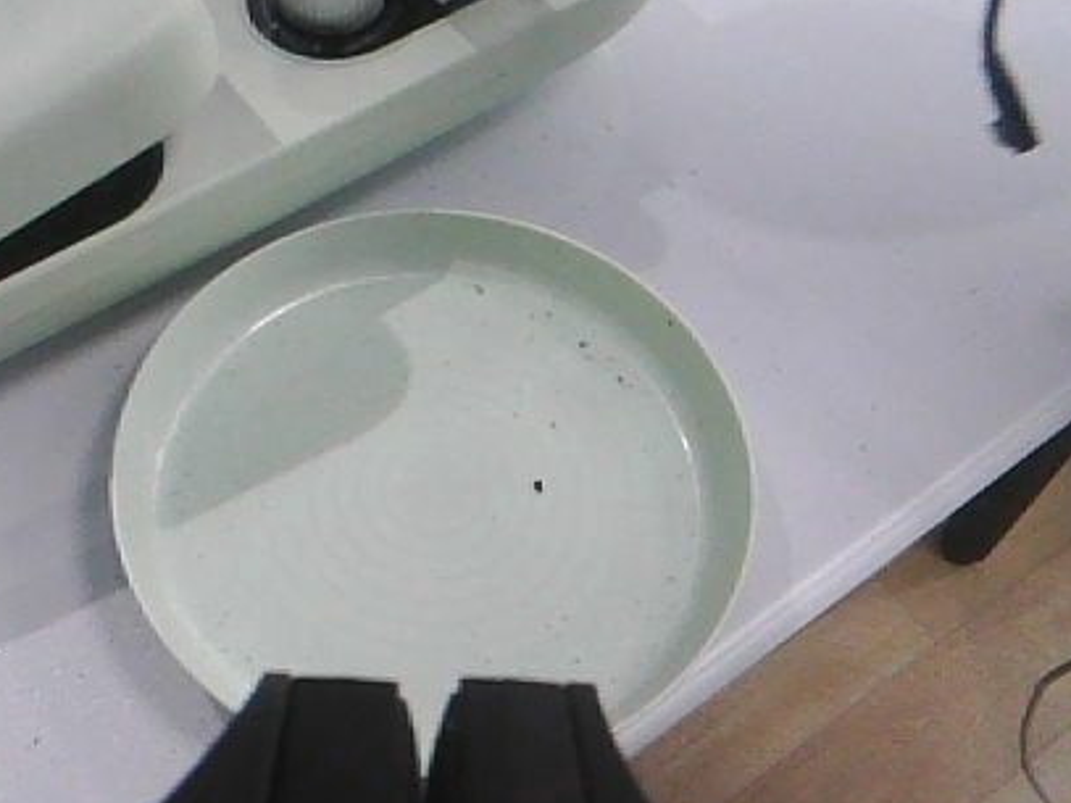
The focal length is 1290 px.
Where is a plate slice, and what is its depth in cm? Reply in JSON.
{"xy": [424, 451], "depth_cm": 39.0}
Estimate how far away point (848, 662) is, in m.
1.20
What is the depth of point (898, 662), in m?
1.20
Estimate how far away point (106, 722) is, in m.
0.35
